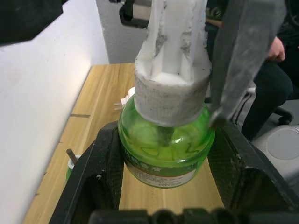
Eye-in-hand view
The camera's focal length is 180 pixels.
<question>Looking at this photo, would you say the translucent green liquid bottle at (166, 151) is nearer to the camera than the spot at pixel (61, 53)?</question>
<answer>yes</answer>
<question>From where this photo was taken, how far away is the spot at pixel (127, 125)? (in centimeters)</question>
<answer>That's 7.3 cm.</answer>
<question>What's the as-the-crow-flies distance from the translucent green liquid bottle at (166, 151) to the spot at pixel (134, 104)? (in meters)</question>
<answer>Estimated: 0.021 m.</answer>
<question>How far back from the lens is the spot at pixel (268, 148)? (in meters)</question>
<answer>Its depth is about 0.321 m.</answer>
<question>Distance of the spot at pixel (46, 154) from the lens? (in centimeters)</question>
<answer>I'd say 34.7 cm.</answer>
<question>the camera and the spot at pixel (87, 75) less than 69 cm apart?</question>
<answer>yes</answer>
